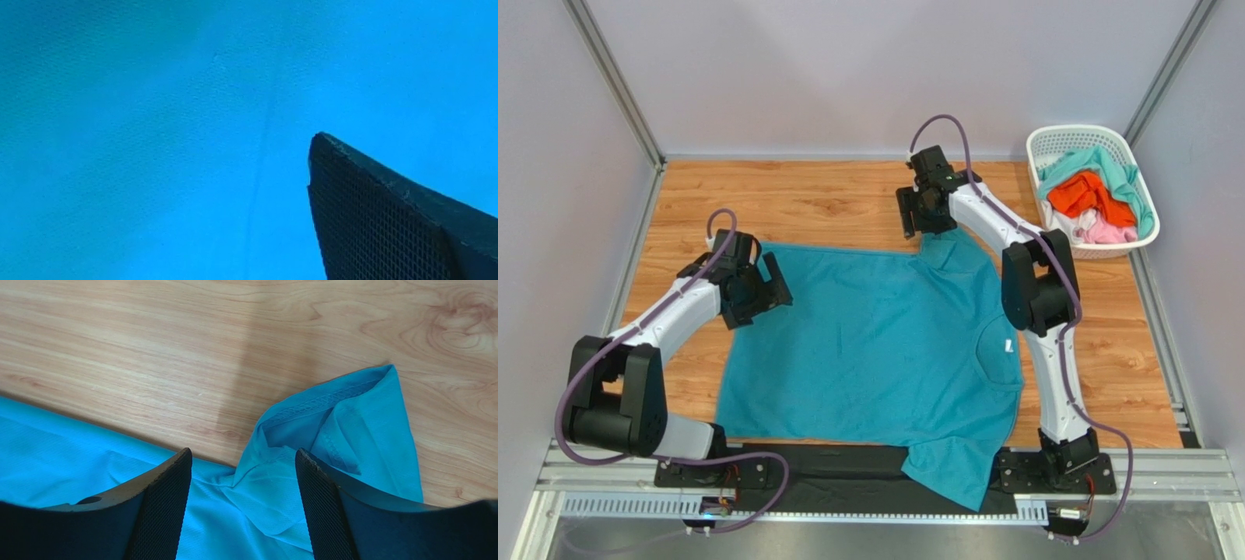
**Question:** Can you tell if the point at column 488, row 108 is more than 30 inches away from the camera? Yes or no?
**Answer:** No.

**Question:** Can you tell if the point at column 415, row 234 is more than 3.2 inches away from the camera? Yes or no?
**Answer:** Yes.

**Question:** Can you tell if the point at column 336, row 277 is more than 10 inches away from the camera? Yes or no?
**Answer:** No.

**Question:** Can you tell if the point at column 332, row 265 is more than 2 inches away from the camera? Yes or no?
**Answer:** Yes.

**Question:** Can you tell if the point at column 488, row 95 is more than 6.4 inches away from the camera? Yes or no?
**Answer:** Yes.

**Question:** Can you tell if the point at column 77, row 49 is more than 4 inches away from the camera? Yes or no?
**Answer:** Yes.

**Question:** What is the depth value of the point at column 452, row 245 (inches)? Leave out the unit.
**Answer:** 3.6

